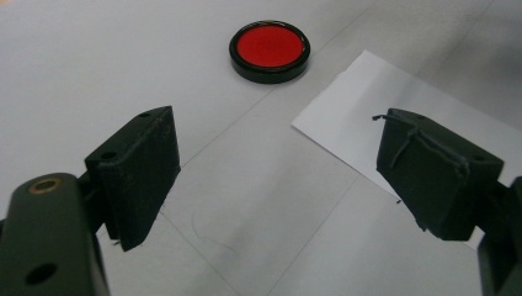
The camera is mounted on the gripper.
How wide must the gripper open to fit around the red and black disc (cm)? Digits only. 6.6
